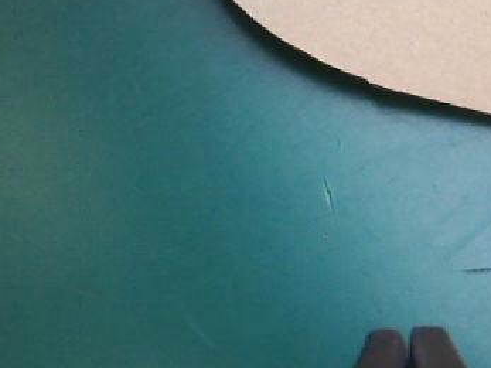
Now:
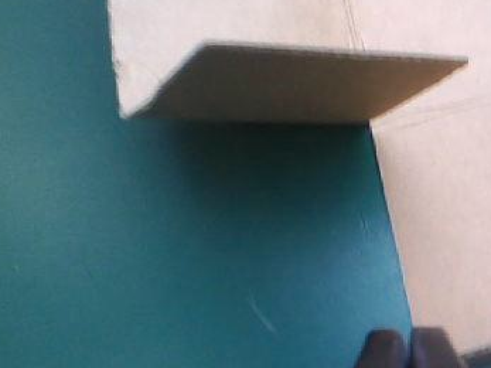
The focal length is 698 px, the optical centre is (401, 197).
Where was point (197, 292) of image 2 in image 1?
[108, 295]
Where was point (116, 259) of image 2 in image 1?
[2, 253]
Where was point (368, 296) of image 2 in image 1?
[338, 298]
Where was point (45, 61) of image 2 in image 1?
out of view
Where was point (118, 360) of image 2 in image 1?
out of view
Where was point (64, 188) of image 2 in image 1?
out of view
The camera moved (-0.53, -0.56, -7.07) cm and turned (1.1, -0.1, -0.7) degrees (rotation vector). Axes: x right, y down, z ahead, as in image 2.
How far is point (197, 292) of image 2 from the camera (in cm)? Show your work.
Same point in image 1: (108, 295)
Lens distortion: small
Corrected for the turn = (108, 295) rotated by (-1.1, 0.1, 0.7) degrees = (107, 305)
Shift in x = 107 - 197 = -90 px
Pixels from centre = 107 - 401 = -294 px
Depth = (focal length * move right - pixels from centre * move ahead) / shift = (698 * (-0.53) - (-294) * (-7.07)) / (-90) = (-369.94 - 2078.58) / (-90) = -2448.52 / (-90) = 27.2 cm
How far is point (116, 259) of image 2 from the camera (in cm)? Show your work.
Same point in image 1: (2, 253)
Lens distortion: small
Corrected for the turn = (2, 253) rotated by (-1.1, 0.1, 0.7) degrees = (2, 262)
Shift in x = 2 - 116 = -114 px
Pixels from centre = 2 - 401 = -399 px
Depth = (focal length * move right - pixels from centre * move ahead) / shift = (698 * (-0.53) - (-399) * (-7.07)) / (-114) = (-369.94 - 2820.93) / (-114) = -3190.87 / (-114) = 28.0 cm
